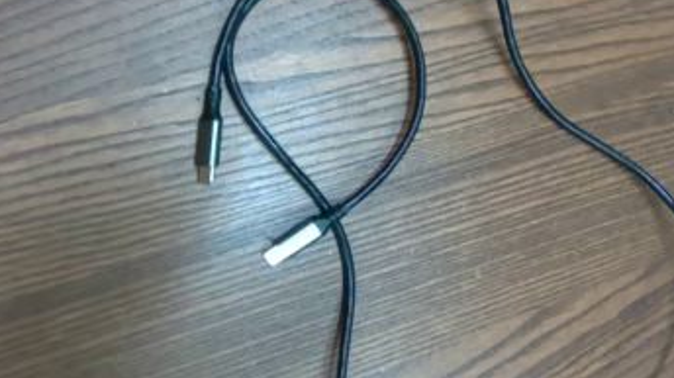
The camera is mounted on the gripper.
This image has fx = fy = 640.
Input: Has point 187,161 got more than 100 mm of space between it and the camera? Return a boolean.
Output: True
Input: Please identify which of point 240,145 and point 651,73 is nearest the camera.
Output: Point 240,145
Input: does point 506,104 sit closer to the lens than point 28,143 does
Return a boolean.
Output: False
